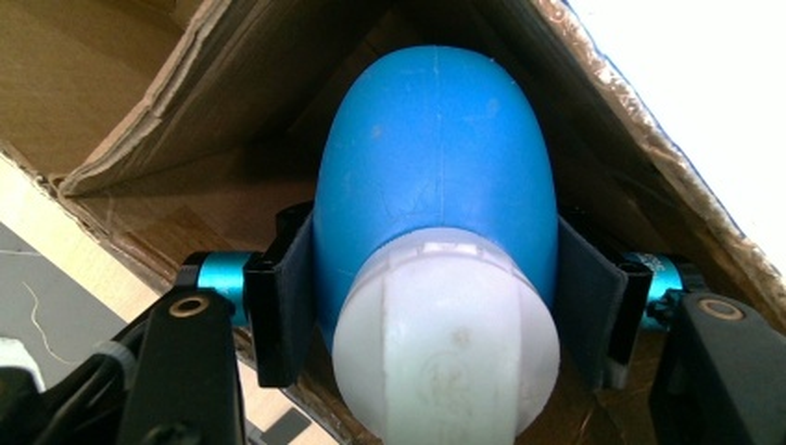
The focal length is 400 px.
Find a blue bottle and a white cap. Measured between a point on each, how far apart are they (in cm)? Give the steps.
Blue bottle: at (434, 208), depth: about 8.1 cm
White cap: at (445, 345), depth: about 5.8 cm
Gap across the image: about 2.1 cm
Depth gap = 8.1 - 5.8 = 2.3 cm
Distance = sqrt(gap across the image^2 + depth gap^2) = sqrt(2.1^2 + 2.3^2) = 3.1 cm
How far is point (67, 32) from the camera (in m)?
0.129
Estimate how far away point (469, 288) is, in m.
0.061
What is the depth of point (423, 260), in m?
0.066
